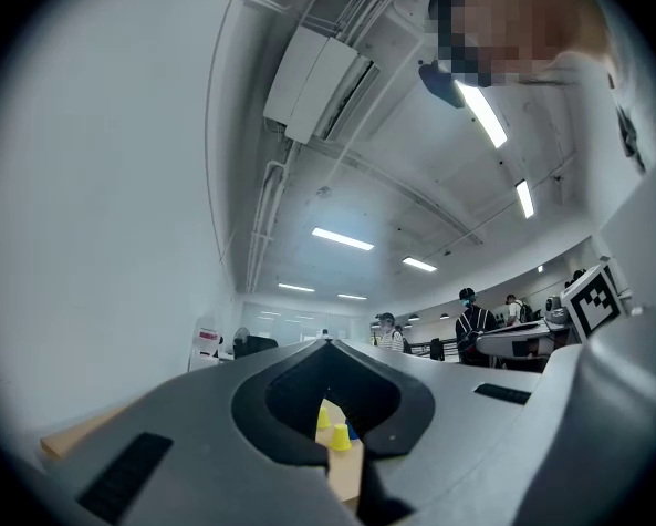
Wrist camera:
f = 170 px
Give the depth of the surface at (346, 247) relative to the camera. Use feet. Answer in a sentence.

The picture puts the surface at (346, 247) at a depth of 15.4 feet.

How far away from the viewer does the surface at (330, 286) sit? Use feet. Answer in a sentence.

In this image, the depth of the surface at (330, 286) is roughly 21.5 feet.

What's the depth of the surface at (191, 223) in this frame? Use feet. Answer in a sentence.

The distance from the camera to the surface at (191, 223) comes out to 3.4 feet.

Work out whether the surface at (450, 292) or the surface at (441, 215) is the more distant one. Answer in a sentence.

Of the pair the surface at (450, 292) and the surface at (441, 215), the one farther out is the surface at (450, 292).

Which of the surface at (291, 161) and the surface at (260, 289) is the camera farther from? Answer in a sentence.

Between the surface at (291, 161) and the surface at (260, 289), the one lying at greater depth is the surface at (260, 289).

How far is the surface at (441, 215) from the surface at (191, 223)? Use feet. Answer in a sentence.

Going straight from the surface at (441, 215) to the surface at (191, 223) covers 13.2 feet.

